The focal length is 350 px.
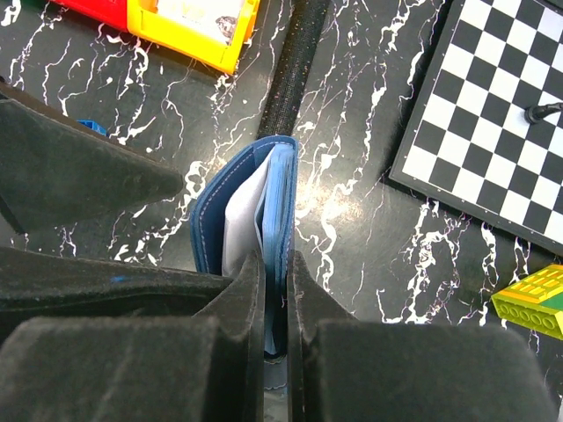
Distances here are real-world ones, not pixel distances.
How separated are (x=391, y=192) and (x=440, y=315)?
17.5 cm

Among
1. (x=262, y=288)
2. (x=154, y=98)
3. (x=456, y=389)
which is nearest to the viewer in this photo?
(x=456, y=389)

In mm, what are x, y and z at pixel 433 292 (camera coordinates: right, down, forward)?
(198, 102, 449)

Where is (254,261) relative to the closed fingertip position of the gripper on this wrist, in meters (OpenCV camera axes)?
(-0.009, -0.002, -0.019)

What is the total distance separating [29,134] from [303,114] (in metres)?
0.332

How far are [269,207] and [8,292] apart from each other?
0.079 metres

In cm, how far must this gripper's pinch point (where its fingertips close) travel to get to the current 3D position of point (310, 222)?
27.8

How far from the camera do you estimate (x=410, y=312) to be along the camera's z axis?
0.444m

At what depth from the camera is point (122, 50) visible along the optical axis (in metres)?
0.394

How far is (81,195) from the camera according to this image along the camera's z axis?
0.155m

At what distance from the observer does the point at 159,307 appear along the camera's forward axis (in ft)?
0.340

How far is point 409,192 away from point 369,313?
16.4 centimetres

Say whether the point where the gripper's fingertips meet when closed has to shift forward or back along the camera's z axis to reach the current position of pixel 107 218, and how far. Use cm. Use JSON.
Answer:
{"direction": "forward", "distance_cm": 24.0}

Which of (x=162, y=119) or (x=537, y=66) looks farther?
(x=537, y=66)

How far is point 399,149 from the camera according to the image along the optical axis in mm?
422

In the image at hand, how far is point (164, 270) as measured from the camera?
106 mm

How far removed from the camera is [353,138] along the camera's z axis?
1.425 feet

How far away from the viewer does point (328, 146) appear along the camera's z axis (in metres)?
0.430

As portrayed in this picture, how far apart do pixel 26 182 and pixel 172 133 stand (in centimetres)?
27.4

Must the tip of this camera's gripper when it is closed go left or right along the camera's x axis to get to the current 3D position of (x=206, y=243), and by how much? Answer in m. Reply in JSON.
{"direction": "left", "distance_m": 0.032}

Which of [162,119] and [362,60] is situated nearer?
[162,119]

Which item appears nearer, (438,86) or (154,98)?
(154,98)

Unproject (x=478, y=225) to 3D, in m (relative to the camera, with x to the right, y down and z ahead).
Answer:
(0.264, 0.015, 0.460)

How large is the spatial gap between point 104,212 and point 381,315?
0.369m

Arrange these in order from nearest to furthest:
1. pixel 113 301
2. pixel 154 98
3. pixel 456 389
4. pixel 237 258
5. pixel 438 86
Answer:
pixel 456 389 → pixel 113 301 → pixel 237 258 → pixel 154 98 → pixel 438 86

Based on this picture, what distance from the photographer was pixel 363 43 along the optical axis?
0.438 m

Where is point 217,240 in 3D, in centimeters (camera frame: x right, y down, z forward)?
(-2.9, 1.2, 15.6)
